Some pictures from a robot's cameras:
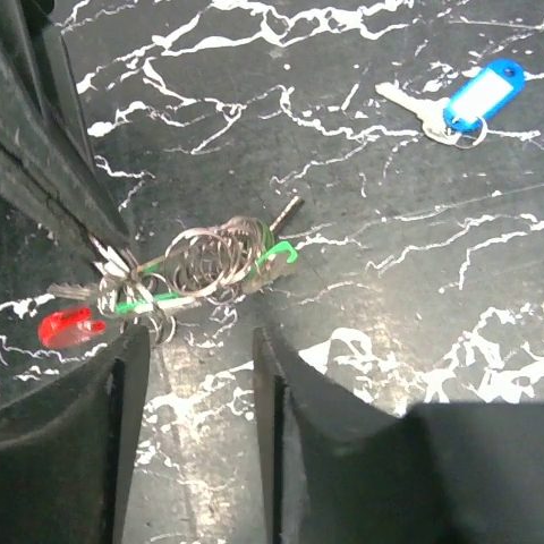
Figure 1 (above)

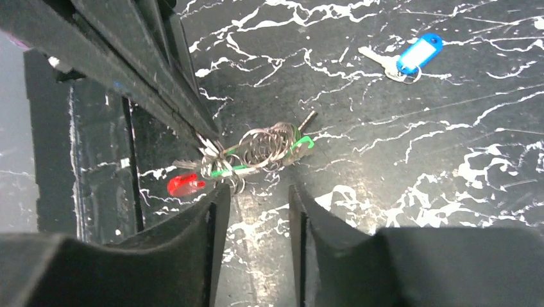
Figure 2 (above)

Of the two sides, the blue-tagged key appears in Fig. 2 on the right.
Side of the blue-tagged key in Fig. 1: right.
